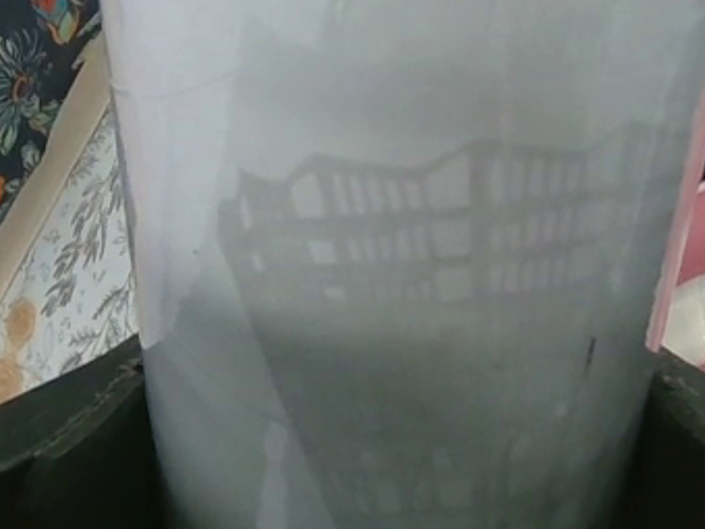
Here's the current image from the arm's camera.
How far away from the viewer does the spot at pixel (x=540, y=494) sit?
Roughly 8.2 cm from the viewpoint.
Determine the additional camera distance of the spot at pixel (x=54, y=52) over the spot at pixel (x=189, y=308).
That's about 35.1 cm.
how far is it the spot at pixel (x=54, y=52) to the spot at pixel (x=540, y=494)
Around 41.1 cm, point to point.
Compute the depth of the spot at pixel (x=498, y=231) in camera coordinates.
I'd say 6.5 cm.
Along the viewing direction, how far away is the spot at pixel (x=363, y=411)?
It's roughly 7.3 cm from the lens.
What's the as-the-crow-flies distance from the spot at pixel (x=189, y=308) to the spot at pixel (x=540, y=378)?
About 3.3 cm apart.
